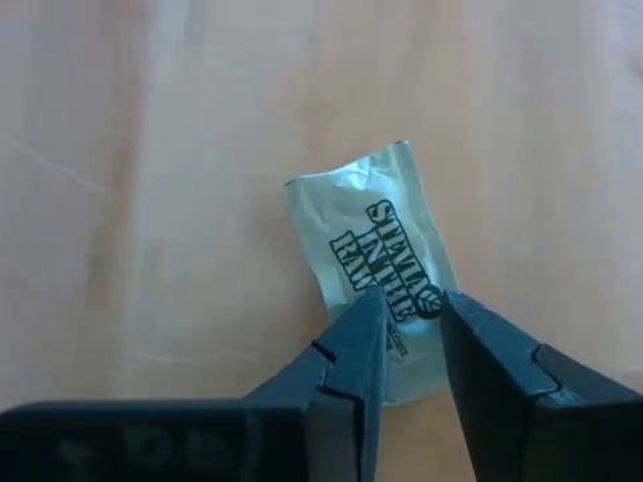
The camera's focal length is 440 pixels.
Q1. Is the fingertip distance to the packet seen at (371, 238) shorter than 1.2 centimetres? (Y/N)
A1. N.

